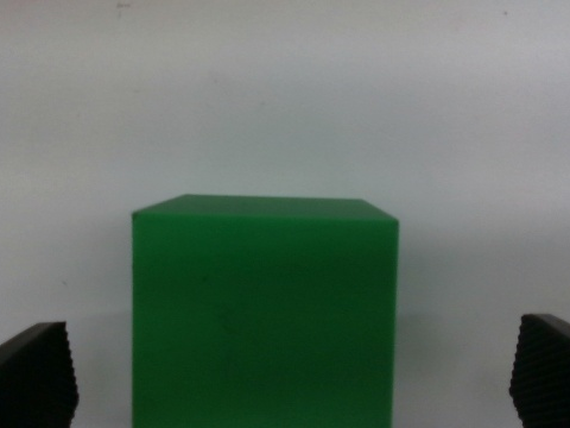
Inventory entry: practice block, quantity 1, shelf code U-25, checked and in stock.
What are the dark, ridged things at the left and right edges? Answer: Gripper fingertips
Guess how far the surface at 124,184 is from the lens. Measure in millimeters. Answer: 159 millimeters.
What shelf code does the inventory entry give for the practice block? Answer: The shelf code is U-25.
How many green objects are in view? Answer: There is one green object.
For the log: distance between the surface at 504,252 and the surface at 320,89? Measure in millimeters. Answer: 73 millimeters.
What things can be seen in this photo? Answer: I can see a green block, two black gripper fingertips and a pale surface.
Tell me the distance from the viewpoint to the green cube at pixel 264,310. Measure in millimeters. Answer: 110 millimeters.
